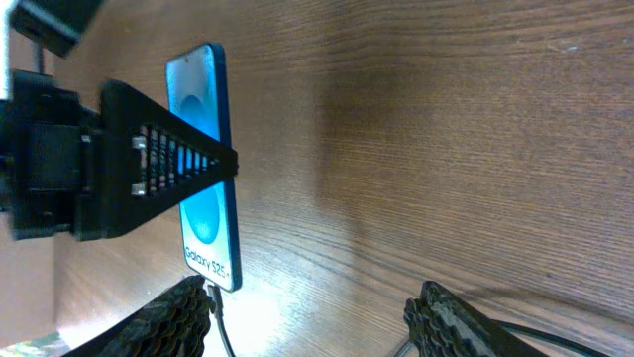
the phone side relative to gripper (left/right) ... Left
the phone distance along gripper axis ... 0.14 m
